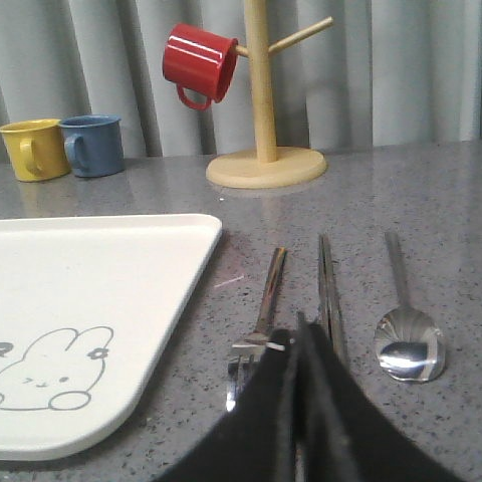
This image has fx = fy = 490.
Sideways adjustment for the spoon seen at (406, 331) (cm)? Round it. Just the number. Positive means right.
Answer:
6
Along the approach direction, how far must the gripper still advance to reach the chopsticks seen at (326, 281) (cm)? Round it. Just the number.
Answer:
21
Gripper fingertips — closer to the tray seen at (82, 271) or the fork seen at (258, 326)?
Answer:
fork
How much lateral travel brings the tool tip in line with the chopsticks seen at (326, 281) (cm)? Round it. Just the number. Count right as positive.
Answer:
2
tcp to the spoon seen at (406, 331) along the approach axis, how far
(Unit: cm) Round it. Just the number.
Answer:
15
